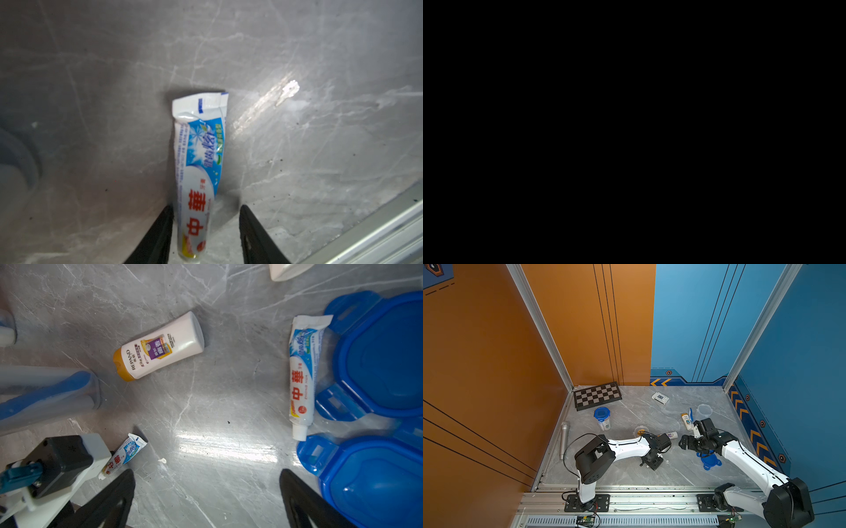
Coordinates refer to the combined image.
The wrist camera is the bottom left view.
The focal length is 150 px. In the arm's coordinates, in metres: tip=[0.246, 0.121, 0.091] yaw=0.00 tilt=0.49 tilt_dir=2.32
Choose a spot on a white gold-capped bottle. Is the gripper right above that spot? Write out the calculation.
White gold-capped bottle: pixel (160, 346)
Spot straight below the gripper: (232, 432)
Offset right in the image ≈ -0.074 m
Offset up in the image ≈ 0.089 m
Image right, in the arm's axes = (cos(yaw), sin(yaw)) = (cos(0.00), sin(0.00)) = (1.000, 0.000)
Image up, in the arm's axes = (-sin(yaw), cos(yaw)) = (0.000, 1.000)
Move = offset right × image right + offset up × image up = -0.074 × (1.000, 0.000) + 0.089 × (0.000, 1.000) = (-0.074, 0.089) m
Goal = tip + move = (0.246, 0.121) + (-0.074, 0.089) = (0.172, 0.210) m
Length of the move = √((-0.074)² + 0.089²) = 0.116 m
Lined up (within 0.02 m)? 0.116 ≥ 0.02, so no
